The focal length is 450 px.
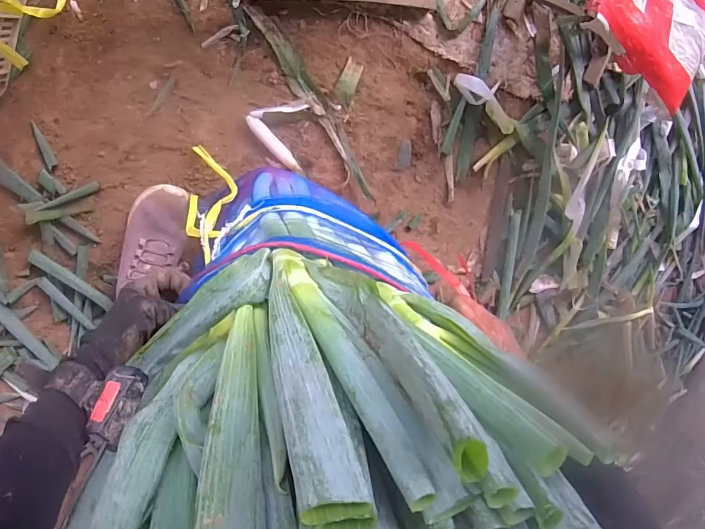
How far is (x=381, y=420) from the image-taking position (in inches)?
8.10

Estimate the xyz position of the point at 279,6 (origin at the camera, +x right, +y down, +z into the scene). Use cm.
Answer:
(-9.5, -41.1, 62.2)

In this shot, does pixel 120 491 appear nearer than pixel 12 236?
Yes

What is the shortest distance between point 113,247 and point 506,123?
2.472 feet

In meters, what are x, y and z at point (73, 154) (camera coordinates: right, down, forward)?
(-0.454, -0.201, 0.634)

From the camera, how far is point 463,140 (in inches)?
31.46

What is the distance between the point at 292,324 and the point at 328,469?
11.7cm

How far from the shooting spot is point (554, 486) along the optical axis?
0.887 ft

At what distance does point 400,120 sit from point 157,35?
42.8cm

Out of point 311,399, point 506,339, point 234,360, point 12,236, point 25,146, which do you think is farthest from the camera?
point 12,236

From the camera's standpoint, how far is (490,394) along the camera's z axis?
242 mm

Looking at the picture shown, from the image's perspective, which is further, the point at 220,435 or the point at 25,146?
the point at 25,146

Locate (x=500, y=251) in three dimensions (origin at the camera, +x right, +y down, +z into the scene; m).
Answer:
(0.321, -0.033, 0.937)

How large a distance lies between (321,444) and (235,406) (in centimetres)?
8.8

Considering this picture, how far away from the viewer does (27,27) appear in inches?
20.12

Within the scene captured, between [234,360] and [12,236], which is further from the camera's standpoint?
[12,236]

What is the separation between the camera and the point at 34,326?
738mm

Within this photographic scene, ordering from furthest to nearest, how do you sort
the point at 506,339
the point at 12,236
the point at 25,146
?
1. the point at 12,236
2. the point at 25,146
3. the point at 506,339

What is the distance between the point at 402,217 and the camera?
0.845m

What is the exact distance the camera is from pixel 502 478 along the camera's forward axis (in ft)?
0.616

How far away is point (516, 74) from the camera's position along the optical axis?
77.2 centimetres

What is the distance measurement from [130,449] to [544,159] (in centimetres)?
87.5

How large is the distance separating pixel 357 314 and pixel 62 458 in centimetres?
25.0
